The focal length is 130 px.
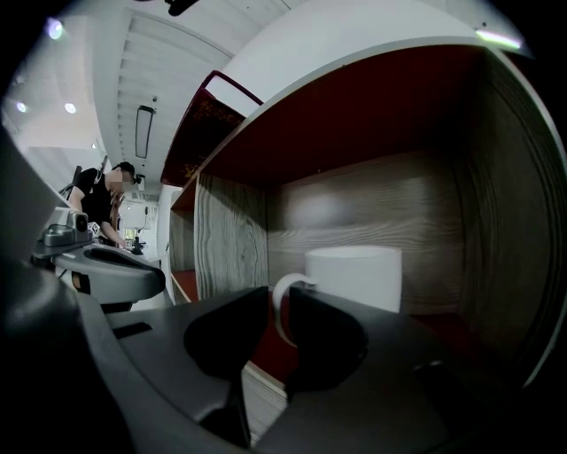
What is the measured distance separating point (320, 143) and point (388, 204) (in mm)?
109

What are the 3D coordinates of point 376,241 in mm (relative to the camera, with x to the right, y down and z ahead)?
(115, 21, 145)

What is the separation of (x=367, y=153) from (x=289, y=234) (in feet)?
0.546

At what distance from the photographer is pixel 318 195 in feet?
0.649

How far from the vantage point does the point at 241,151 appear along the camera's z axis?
132 millimetres

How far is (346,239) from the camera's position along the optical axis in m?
0.169

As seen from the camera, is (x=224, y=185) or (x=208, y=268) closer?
(x=208, y=268)

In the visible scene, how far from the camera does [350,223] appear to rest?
0.167 m

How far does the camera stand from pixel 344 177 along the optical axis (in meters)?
0.172

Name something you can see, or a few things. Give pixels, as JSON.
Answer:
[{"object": "person", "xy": [103, 199]}, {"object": "white cup", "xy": [354, 277]}]

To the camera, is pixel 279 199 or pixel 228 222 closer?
pixel 228 222

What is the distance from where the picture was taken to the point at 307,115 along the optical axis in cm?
8.9

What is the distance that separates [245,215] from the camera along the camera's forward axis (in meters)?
0.224

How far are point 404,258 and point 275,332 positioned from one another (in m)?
0.175

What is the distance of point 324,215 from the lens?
0.626 ft

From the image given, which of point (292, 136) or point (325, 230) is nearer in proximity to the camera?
point (292, 136)

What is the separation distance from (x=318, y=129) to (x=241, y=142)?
7.5 cm

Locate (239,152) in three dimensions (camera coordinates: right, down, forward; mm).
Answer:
(-48, -80, 134)
